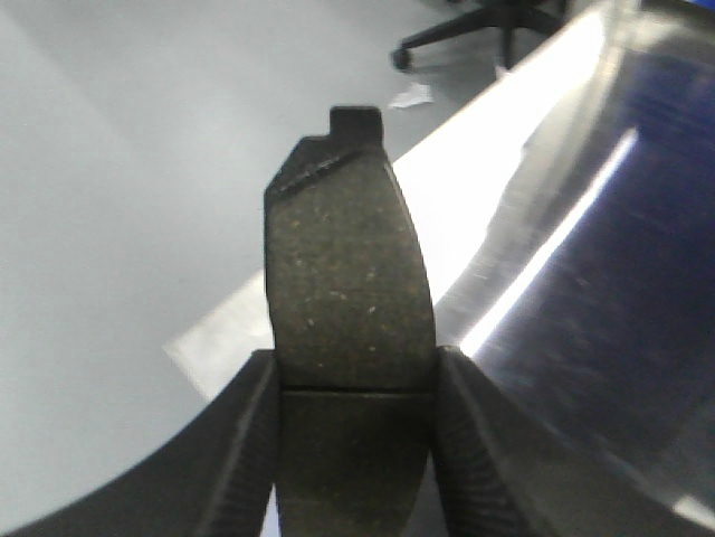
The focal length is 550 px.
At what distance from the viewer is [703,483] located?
28.3cm

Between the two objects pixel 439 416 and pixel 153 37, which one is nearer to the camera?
pixel 439 416

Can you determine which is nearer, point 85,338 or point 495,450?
point 495,450

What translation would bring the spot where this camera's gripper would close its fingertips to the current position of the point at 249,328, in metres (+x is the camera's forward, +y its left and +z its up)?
(0.223, 0.067, -0.018)

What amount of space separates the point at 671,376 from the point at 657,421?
0.095ft

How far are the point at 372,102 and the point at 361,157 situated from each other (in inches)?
58.88

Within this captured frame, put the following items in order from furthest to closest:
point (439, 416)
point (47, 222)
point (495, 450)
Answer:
point (47, 222)
point (439, 416)
point (495, 450)

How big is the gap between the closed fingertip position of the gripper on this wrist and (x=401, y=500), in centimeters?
2.6

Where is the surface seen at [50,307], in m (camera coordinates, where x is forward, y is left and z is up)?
(1.258, 0.691, -0.128)

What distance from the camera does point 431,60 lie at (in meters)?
1.614

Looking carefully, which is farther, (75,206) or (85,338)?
(75,206)

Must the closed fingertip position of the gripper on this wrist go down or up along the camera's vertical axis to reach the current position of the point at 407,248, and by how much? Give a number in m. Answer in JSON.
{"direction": "up", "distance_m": 0.030}

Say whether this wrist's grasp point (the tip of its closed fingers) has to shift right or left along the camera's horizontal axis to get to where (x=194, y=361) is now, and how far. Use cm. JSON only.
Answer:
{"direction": "left", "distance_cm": 9.9}

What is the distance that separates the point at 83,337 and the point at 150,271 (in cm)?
20.2

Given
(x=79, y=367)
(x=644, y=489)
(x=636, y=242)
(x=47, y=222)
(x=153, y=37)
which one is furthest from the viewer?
(x=153, y=37)

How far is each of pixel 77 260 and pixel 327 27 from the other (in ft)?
3.343

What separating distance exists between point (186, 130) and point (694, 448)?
1.495 metres

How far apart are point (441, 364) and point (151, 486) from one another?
61 mm

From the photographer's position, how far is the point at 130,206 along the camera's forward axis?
1.425 meters

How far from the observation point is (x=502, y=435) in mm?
84

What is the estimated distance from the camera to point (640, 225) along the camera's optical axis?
0.384 meters

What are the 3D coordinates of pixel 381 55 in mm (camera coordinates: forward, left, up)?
(1653, -74, 582)

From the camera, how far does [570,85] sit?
466 millimetres

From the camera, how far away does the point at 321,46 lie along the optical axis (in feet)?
5.578

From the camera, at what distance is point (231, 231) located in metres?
1.340

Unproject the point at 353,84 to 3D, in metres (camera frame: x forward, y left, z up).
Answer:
(1.587, 0.009, 0.476)

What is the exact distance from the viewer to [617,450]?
30.0 centimetres
